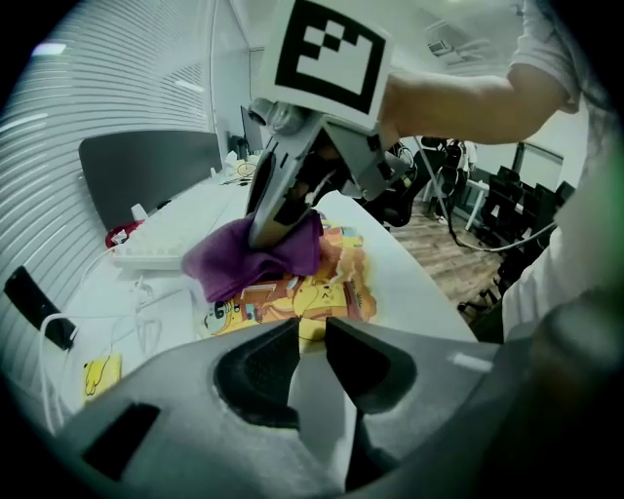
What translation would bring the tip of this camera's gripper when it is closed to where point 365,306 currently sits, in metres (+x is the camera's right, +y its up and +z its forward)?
(0.041, -0.002, 0.017)

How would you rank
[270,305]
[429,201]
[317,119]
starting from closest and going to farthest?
[317,119] < [270,305] < [429,201]

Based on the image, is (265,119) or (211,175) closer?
(265,119)

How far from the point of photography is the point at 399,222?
1.155 metres

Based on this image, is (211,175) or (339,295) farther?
(211,175)

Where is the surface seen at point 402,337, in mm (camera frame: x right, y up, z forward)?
(42, -43, 57)

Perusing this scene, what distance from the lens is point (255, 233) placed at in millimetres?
127

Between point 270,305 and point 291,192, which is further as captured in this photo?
point 270,305

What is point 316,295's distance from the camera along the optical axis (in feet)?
0.445

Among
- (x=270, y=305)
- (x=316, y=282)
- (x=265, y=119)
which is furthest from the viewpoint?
(x=316, y=282)

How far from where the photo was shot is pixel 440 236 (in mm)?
1631

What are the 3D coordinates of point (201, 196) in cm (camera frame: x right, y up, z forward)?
(-36.4, 16.7, 40.1)

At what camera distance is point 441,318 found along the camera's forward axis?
0.110 metres

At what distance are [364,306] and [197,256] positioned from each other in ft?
0.529

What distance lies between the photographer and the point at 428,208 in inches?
94.83

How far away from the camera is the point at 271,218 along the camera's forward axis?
11.3 centimetres

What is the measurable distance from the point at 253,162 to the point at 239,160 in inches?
6.78

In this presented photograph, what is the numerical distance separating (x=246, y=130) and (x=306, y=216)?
126.9 cm

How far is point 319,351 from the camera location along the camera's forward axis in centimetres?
9.6

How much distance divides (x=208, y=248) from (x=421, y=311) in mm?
213

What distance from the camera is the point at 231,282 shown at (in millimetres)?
127

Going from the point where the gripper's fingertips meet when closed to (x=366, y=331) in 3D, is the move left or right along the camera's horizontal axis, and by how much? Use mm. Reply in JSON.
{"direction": "right", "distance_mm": 22}

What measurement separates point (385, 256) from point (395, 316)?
0.281 feet

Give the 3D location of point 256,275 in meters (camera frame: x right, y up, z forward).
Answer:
(-0.057, -0.029, 0.145)

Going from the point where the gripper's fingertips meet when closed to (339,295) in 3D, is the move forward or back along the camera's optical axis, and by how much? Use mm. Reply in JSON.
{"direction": "forward", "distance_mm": 26}

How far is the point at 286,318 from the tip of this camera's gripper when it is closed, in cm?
3.2

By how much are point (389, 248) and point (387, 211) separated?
1082mm
